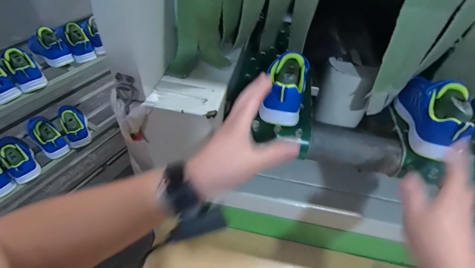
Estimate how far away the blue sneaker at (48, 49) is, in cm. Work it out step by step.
Edge pixels: (38, 28), (69, 64)
True size across the line of sight: about 13.6 cm
Size in pixels = sqrt((69 - 38)^2 + (64 - 28)^2) = 48 px
Focal length: about 280 px
Distance = focal length * true size / size in pixels = 280 * 13.6 / 48 = 79.3 cm
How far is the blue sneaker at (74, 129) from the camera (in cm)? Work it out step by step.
Edge pixels: (66, 105), (83, 146)
True size across the line of sight: about 14.7 cm
Size in pixels = sqrt((83 - 66)^2 + (146 - 105)^2) = 44 px
Distance = focal length * true size / size in pixels = 280 * 14.7 / 44 = 93.5 cm
